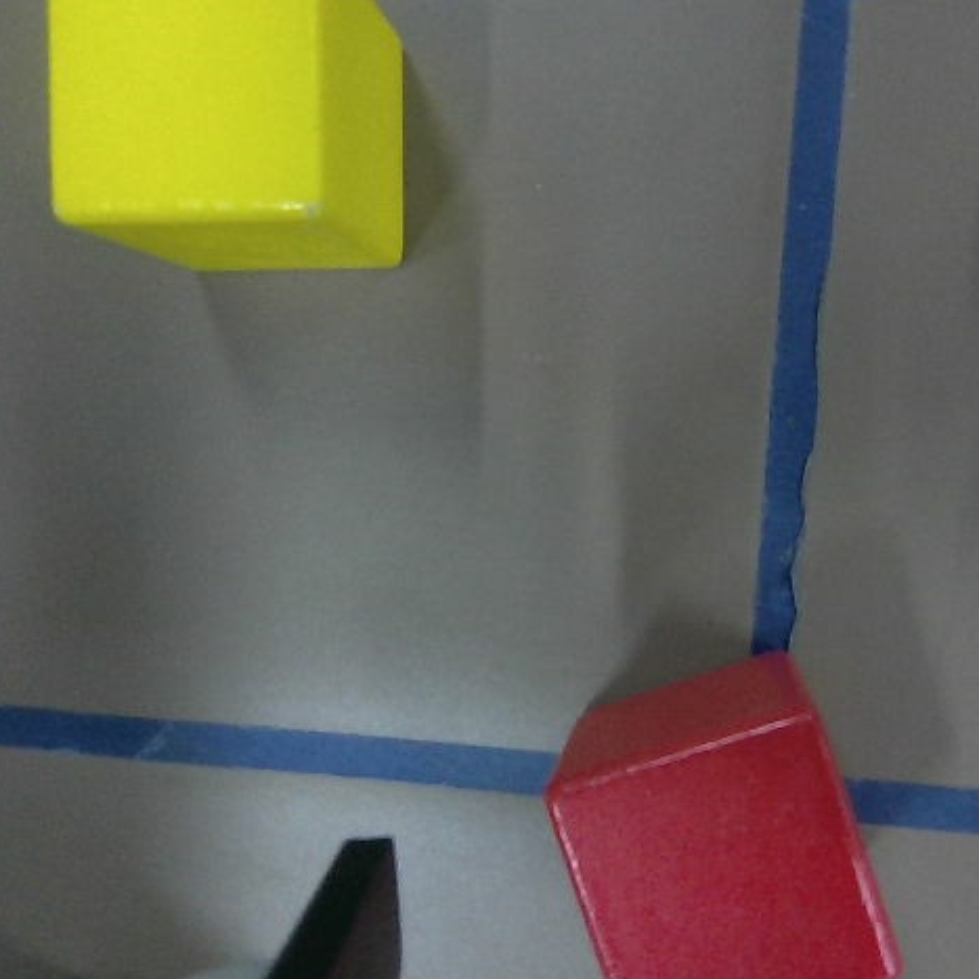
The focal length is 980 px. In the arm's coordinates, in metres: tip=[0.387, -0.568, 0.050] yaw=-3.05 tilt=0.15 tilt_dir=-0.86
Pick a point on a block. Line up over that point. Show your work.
Block: pixel (718, 841)
Spot straight below the gripper: (686, 843)
Error right in the image ≈ 0.005 m
Error up in the image ≈ 0.001 m
Image right, in the arm's axes = (cos(yaw), sin(yaw)) = (cos(-3.05), sin(-3.05)) = (-0.996, -0.091)
Image up, in the arm's axes = (-sin(yaw), cos(yaw)) = (0.091, -0.996)
Move = error right × image right + error up × image up = 0.005 × (-0.996, -0.091) + 0.001 × (0.091, -0.996) = (-0.005, -0.001) m
Goal = tip + move = (0.387, -0.568) + (-0.005, -0.001) = (0.382, -0.569) m
Distance to move = √((-0.005)² + (-0.001)²) = 0.005 m
Already lined up (within 0.02 m)? 0.005 < 0.02, so yes
